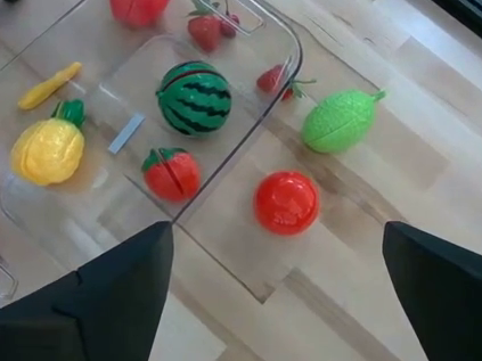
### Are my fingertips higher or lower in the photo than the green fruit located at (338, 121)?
lower

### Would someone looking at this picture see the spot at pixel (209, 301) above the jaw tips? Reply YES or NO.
NO

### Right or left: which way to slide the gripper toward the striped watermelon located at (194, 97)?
left

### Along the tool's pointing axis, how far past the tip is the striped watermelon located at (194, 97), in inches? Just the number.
8.1

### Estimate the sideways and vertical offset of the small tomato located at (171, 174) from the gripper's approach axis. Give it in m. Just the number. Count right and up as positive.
(-0.077, -0.050)

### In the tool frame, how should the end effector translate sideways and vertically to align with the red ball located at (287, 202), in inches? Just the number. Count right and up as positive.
(0.6, -2.7)

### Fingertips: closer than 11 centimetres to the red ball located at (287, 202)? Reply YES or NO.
NO

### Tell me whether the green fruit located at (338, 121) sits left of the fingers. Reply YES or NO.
NO

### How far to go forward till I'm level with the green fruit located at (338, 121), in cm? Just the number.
21.2

